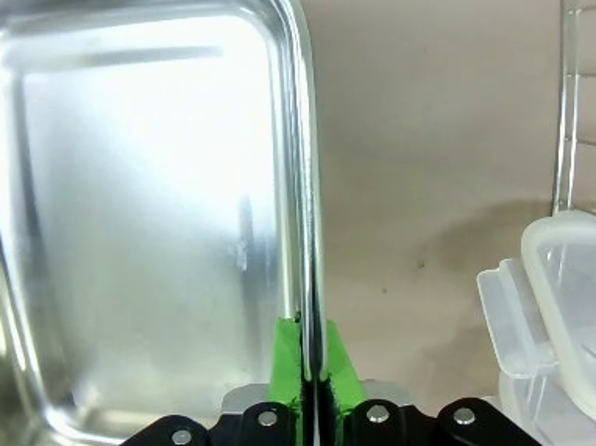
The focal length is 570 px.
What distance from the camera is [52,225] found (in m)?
0.288

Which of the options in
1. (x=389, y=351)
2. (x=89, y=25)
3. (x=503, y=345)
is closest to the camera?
(x=503, y=345)

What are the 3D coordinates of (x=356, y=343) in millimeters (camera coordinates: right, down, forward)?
(36, 73, 336)

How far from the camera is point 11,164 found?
0.886 ft

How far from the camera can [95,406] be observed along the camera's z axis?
1.072ft

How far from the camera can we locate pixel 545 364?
0.204m

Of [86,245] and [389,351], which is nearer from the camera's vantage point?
[86,245]

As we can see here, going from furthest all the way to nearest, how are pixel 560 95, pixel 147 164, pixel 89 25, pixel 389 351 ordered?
pixel 389 351
pixel 560 95
pixel 147 164
pixel 89 25

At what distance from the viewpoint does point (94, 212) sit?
0.945ft

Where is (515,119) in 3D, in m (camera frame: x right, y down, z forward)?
(0.125, -0.058, 0.303)

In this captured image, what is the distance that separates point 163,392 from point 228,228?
0.376ft

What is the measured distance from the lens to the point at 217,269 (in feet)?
0.969

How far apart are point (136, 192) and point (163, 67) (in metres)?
0.067

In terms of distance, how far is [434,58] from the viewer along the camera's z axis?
29.6 centimetres

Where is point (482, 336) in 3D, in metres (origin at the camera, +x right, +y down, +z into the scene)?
(0.115, 0.071, 0.334)

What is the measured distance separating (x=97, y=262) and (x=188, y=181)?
0.072 meters

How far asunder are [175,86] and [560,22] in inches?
8.69

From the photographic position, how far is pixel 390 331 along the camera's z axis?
1.095ft

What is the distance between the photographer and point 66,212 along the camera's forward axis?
0.287 metres

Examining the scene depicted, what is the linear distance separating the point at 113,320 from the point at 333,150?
6.20 inches

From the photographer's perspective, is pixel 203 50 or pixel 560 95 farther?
pixel 560 95

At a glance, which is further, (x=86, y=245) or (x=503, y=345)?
(x=86, y=245)
